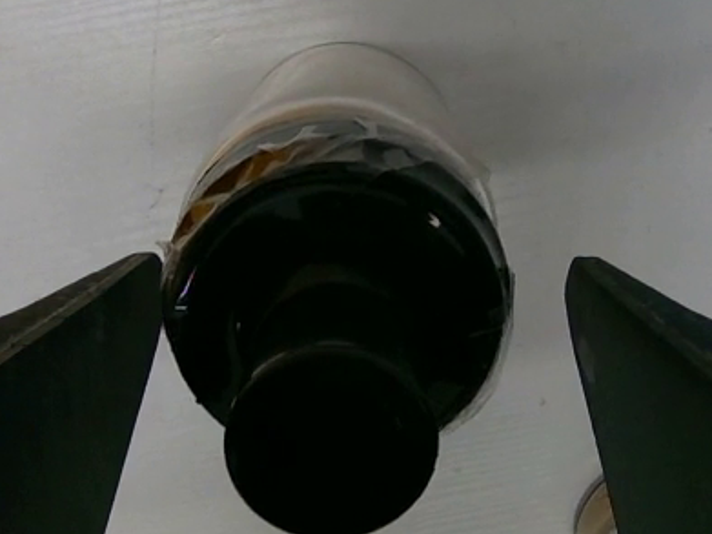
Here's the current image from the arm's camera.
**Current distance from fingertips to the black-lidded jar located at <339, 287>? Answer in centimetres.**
Roughly 4.8 cm

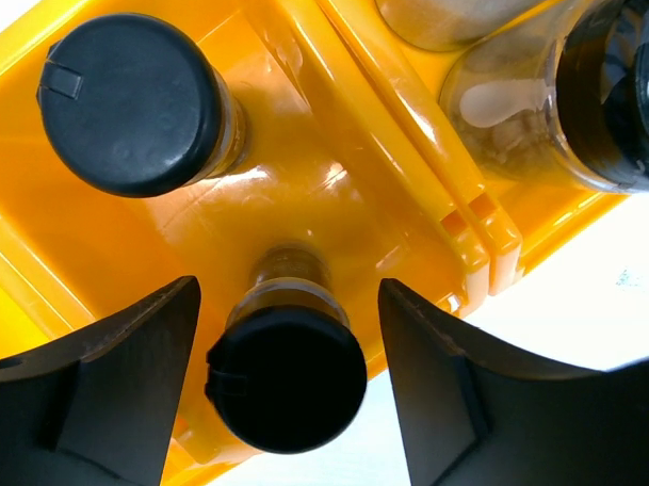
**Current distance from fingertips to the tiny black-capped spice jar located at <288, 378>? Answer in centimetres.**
Roughly 4.9 cm

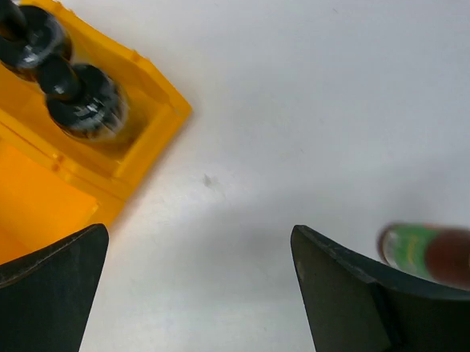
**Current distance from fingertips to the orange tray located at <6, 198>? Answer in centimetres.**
Roughly 30.8 cm

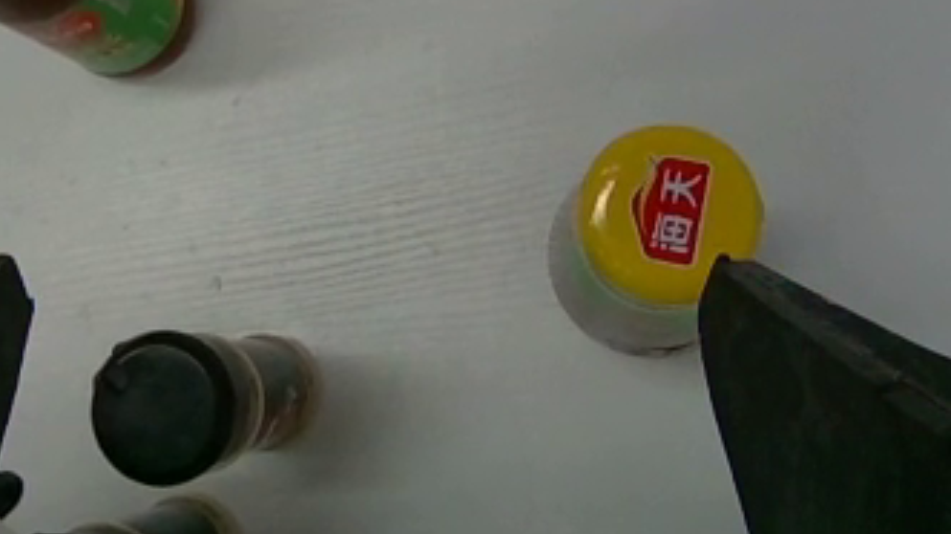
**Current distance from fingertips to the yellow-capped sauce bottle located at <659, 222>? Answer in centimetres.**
Roughly 7.6 cm

